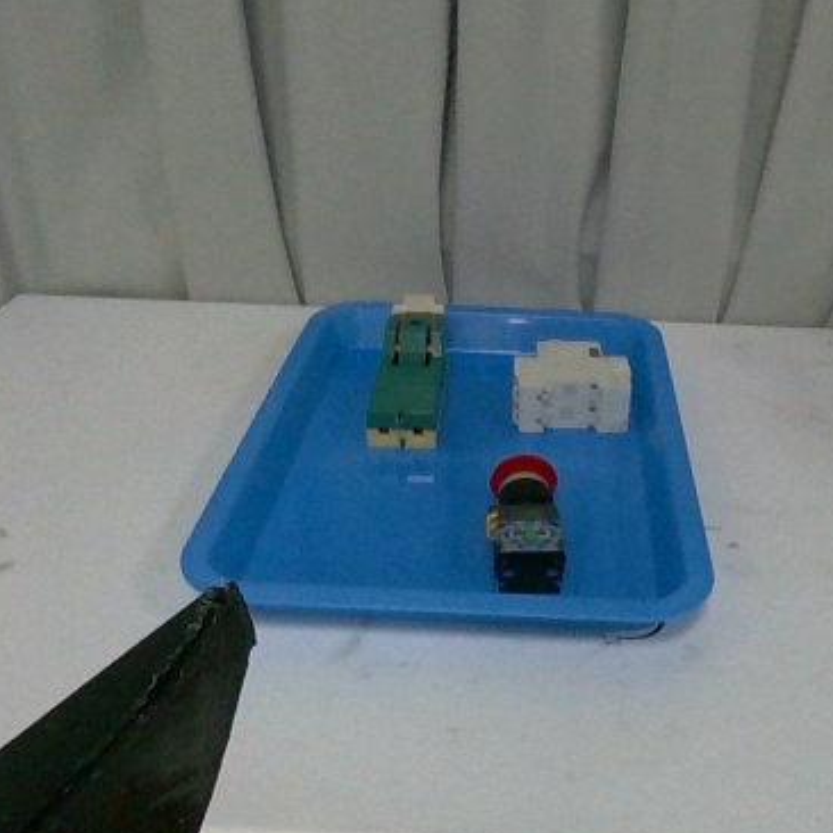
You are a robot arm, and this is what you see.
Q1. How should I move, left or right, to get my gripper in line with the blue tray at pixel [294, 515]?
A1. left

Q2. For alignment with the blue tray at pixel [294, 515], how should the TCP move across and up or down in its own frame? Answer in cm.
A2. left 13.8, then down 24.7

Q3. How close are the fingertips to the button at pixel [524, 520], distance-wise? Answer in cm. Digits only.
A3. 37.3

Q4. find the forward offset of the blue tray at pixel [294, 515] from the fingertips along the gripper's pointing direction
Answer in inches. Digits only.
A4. 13.5

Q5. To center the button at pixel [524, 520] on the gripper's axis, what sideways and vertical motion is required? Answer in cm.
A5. left 0.6, then down 21.9

